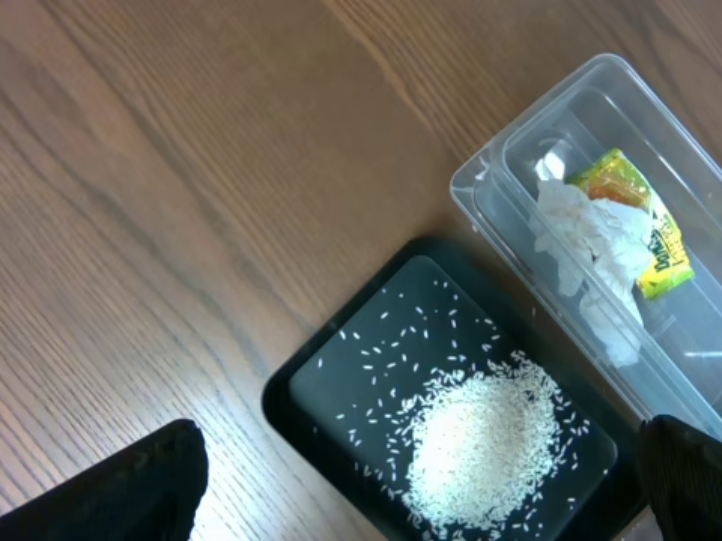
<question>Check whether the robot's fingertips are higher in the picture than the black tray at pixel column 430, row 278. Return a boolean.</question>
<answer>false</answer>
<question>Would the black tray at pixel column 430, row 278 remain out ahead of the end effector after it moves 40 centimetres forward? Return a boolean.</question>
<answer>false</answer>
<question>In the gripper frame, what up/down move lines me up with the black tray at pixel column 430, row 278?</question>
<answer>11.5 centimetres down</answer>
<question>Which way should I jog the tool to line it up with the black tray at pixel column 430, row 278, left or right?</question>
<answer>right</answer>
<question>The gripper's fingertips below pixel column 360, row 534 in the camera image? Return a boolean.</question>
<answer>false</answer>
